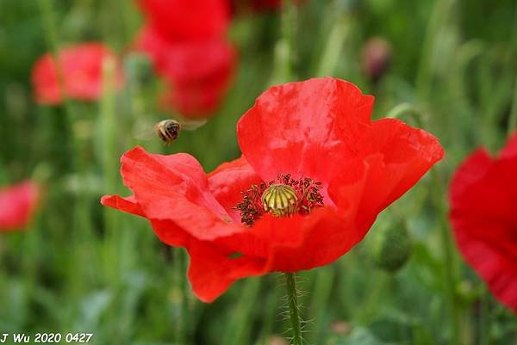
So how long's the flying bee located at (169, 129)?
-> 1.9 cm
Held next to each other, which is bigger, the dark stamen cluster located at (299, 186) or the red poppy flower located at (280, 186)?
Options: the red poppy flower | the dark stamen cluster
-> the red poppy flower
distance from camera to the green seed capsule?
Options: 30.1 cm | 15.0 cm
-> 30.1 cm
